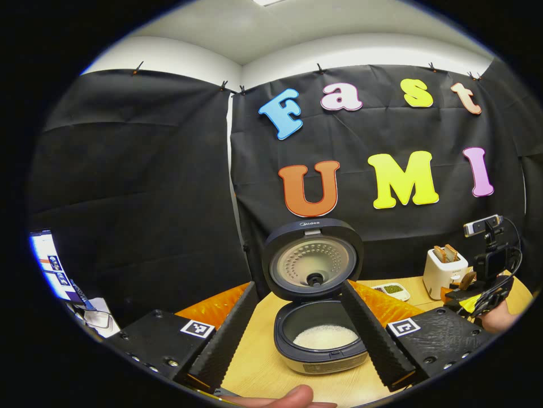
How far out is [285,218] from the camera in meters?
0.925

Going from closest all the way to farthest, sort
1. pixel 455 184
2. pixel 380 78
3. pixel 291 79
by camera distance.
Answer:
pixel 455 184 → pixel 380 78 → pixel 291 79

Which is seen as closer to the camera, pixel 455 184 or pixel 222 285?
pixel 455 184

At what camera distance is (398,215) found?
0.651 m

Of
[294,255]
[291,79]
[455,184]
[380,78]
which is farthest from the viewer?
[291,79]

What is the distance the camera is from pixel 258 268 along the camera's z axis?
1033 mm

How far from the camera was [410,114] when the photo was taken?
589 mm

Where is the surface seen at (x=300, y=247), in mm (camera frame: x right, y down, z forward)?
(55, 100, 350)

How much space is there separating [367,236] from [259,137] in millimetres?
823

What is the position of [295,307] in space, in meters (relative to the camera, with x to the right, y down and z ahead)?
(0.046, 0.279, 0.364)

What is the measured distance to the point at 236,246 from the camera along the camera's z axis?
0.995 metres

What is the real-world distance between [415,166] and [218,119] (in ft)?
3.624

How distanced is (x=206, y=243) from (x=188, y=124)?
27.59 inches

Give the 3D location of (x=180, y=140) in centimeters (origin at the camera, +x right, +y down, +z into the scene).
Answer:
(-47.3, -35.2, 78.4)

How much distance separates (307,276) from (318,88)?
40.99 inches

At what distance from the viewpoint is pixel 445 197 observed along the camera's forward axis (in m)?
0.534

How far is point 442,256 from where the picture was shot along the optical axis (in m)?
0.364

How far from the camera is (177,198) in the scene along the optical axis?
77.1cm

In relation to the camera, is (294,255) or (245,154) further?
(245,154)

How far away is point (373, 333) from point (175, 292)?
88.7 cm

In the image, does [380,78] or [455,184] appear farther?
[380,78]

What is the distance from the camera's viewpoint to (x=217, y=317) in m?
0.087

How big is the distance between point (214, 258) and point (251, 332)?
1.718 feet
